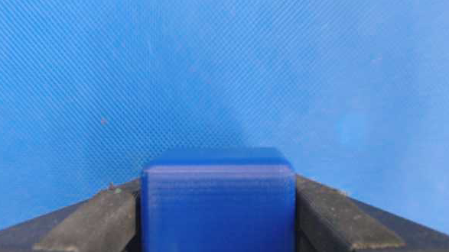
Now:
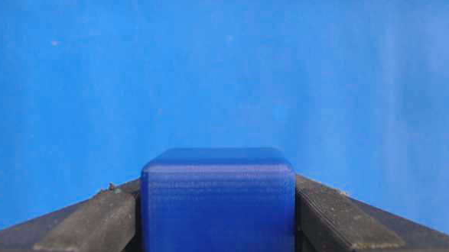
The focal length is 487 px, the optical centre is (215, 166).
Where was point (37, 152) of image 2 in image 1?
out of view
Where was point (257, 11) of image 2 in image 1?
out of view
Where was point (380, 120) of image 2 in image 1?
out of view
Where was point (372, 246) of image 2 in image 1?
on the gripper
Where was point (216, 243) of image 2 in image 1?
moved
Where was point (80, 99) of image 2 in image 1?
out of view
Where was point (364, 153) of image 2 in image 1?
out of view
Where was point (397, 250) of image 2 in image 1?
on the gripper
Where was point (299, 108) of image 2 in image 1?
[400, 115]
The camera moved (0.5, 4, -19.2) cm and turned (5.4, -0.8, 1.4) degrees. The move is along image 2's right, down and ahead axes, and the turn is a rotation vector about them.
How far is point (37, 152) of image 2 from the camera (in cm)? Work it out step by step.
Match in image 1: out of view, so can't triangulate
Estimated depth ≈ 36.5 cm
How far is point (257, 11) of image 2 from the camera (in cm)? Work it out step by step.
Match in image 1: out of view, so can't triangulate
Estimated depth ≈ 35.6 cm
